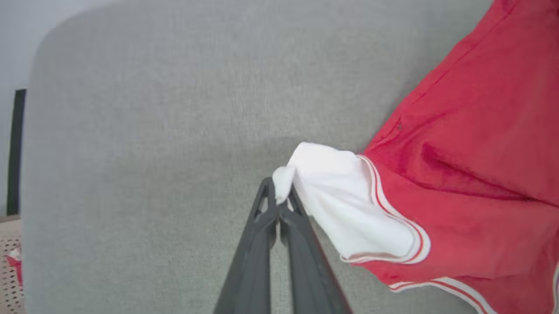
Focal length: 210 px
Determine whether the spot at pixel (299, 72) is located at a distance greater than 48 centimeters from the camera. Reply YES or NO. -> NO
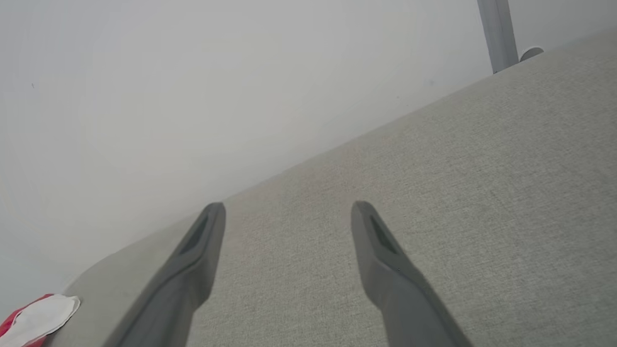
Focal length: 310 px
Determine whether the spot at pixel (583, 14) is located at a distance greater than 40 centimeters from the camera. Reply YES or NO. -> YES
